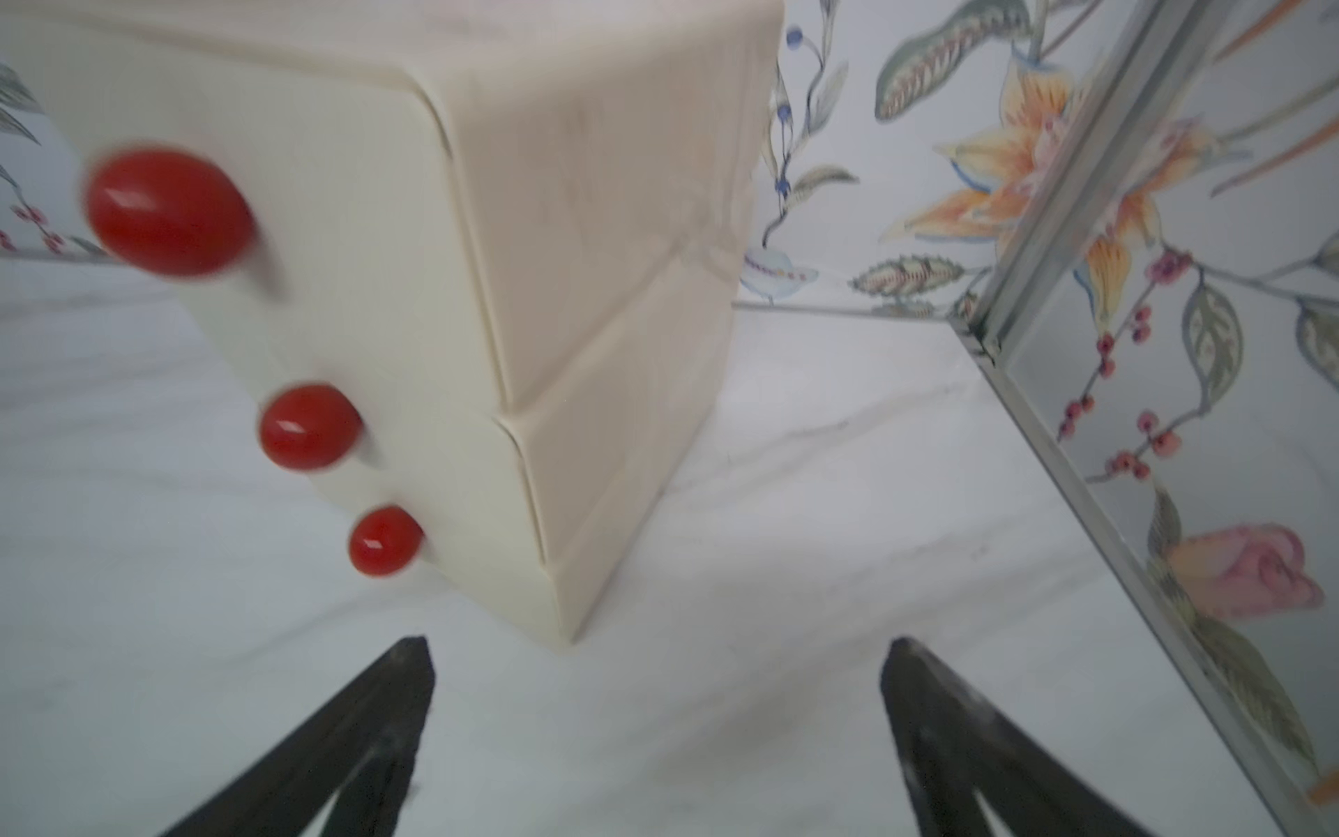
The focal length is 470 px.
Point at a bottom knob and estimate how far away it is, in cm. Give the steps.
Position in the image: (386, 541)
Opposite edges: (360, 519), (406, 565)
Apparent span = √((406 - 360)² + (565 - 519)²) = 65 px
Physical span ≈ 2.8 cm
Depth = focal length · physical span / apparent span = 470 · 2.8 / 65 = 20.2 cm
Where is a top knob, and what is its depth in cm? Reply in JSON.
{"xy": [171, 210], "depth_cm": 11.2}
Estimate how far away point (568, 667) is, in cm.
22.2
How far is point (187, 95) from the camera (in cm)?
11.0
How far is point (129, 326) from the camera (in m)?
0.401
